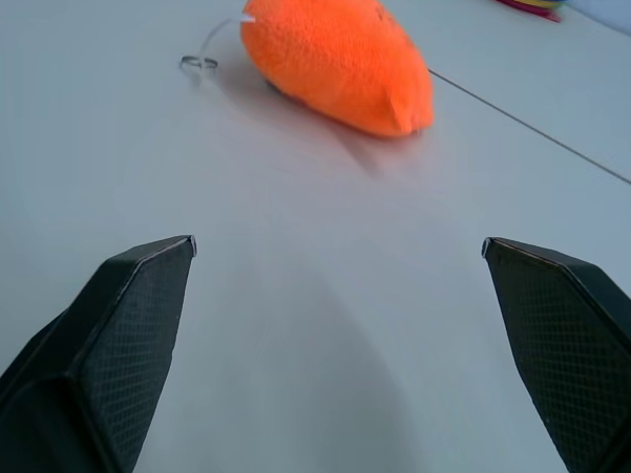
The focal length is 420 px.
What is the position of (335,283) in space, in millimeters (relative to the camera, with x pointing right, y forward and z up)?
(8, 158, -18)

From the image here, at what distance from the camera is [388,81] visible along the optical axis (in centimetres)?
20.0

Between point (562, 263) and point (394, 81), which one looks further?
point (394, 81)

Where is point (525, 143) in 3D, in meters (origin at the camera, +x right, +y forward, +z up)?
(0.140, 0.276, 0.062)

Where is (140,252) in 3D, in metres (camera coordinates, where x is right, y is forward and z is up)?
(-0.033, 0.078, -0.003)

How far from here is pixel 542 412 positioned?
7.6 cm

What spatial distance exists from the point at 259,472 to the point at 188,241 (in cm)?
6.6

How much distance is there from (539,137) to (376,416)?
242mm

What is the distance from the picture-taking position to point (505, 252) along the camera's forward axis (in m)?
0.092

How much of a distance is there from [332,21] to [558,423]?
0.602 ft

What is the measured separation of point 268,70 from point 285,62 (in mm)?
12

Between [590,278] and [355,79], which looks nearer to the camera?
[590,278]

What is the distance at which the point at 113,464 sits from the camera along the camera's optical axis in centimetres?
6.3

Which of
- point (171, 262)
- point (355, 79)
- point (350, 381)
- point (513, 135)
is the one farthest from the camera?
point (513, 135)

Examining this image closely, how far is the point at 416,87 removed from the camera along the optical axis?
0.210 meters

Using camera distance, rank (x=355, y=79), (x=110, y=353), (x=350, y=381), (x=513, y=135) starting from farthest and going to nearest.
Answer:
(x=513, y=135) → (x=355, y=79) → (x=350, y=381) → (x=110, y=353)

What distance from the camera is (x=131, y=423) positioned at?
6.7 cm

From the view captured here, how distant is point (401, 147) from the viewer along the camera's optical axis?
23.4cm

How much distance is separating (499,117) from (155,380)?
0.286 meters

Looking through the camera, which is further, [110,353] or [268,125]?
[268,125]

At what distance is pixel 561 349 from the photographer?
0.071 m

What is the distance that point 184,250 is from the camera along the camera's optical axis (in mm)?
93

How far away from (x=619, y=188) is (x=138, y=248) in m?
0.302
